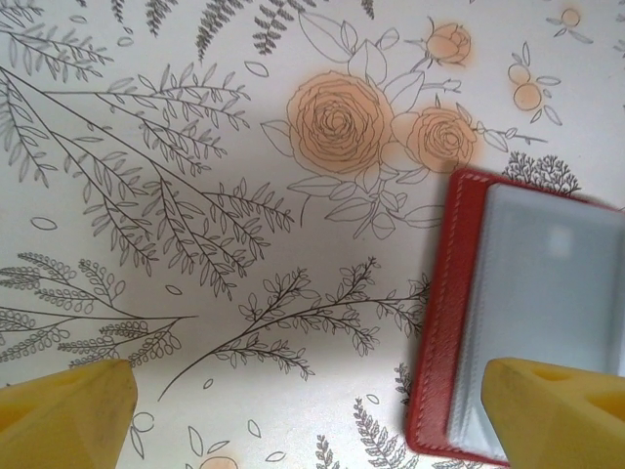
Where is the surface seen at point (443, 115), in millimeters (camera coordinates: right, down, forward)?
(50, -47, 149)

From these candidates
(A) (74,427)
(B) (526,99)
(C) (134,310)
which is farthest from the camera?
(B) (526,99)

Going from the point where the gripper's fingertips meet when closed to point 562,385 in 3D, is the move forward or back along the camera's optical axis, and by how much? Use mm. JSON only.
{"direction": "back", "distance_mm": 19}

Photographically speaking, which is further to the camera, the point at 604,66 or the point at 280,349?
the point at 604,66

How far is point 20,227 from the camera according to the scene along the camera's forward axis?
0.406ft

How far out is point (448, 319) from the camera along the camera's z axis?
0.134 metres

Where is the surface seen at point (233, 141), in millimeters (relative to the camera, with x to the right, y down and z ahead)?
(-29, -34, 136)

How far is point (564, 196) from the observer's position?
0.504 ft

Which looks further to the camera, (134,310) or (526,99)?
(526,99)

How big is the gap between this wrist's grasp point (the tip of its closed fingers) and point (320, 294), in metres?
0.045

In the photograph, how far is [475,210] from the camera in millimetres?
143

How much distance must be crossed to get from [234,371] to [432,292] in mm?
75

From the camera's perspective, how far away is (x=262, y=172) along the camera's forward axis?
0.137 m

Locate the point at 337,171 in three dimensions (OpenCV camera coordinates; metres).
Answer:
(0.008, -0.023, 0.141)

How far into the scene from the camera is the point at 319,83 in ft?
0.467

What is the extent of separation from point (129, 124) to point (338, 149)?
7.4cm

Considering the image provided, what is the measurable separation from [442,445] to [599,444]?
0.257 feet

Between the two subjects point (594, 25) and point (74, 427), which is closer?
point (74, 427)

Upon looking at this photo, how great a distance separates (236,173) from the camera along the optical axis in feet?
0.444

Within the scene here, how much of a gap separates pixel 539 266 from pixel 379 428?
0.280 feet

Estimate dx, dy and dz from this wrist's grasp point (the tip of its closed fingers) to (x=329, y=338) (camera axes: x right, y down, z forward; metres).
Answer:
(0.003, 0.003, 0.042)

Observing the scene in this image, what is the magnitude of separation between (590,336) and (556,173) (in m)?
0.065

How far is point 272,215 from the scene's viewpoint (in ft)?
0.447

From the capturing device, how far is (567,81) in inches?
6.23

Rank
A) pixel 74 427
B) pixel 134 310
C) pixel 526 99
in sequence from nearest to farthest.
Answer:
pixel 74 427 → pixel 134 310 → pixel 526 99

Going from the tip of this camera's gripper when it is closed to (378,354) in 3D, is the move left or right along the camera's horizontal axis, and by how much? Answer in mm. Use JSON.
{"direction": "right", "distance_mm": 21}

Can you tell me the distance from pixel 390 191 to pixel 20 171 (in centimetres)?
12.7
